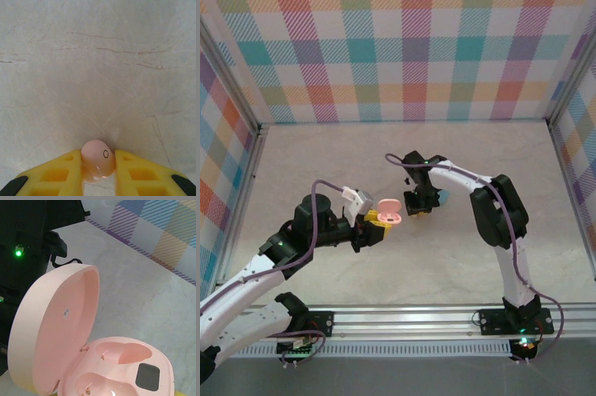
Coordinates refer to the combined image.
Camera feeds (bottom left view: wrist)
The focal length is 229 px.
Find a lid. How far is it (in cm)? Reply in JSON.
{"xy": [50, 333], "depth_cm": 7.0}
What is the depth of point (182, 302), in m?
0.603
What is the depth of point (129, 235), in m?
0.756
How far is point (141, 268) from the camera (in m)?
0.653
